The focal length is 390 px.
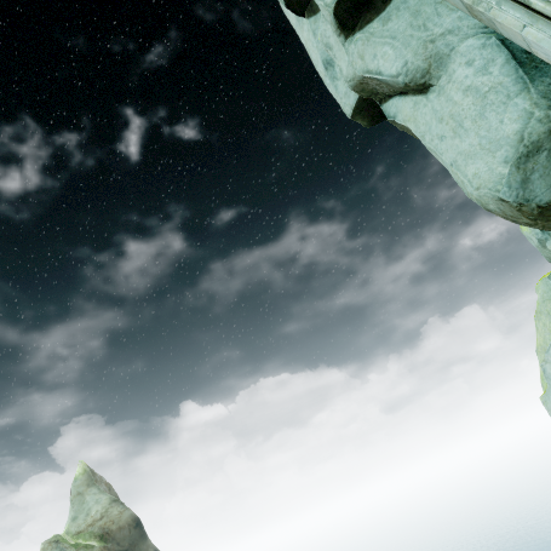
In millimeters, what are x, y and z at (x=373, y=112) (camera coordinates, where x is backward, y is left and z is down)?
(-7757, -1936, -3333)

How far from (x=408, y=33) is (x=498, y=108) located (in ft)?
5.70

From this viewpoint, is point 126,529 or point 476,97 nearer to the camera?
point 476,97

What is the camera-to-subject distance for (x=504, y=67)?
15.5ft

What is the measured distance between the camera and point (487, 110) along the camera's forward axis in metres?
4.96

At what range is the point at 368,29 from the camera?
5.86m

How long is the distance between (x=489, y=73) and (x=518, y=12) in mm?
1090

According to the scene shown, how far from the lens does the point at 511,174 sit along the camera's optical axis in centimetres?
490

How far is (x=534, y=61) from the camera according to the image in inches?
183

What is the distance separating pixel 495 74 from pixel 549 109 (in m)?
0.76

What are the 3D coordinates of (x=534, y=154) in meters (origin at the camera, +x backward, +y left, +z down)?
(-4.74, -3.03, -1.46)

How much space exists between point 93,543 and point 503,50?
150ft

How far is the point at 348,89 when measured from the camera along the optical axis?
7.50 meters

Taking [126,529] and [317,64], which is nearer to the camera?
[317,64]

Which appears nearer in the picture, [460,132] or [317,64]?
[460,132]

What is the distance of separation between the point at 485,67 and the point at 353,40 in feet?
7.27

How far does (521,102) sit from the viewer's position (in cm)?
466

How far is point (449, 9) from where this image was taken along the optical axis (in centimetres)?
506

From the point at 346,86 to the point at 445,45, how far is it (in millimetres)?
2568

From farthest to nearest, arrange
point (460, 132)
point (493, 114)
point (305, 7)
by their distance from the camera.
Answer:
1. point (305, 7)
2. point (460, 132)
3. point (493, 114)

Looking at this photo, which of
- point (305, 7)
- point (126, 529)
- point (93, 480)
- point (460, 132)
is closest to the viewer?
point (460, 132)

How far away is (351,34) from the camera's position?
6158mm

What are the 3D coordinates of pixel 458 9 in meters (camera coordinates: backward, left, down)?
(-4.99, -2.34, -3.48)
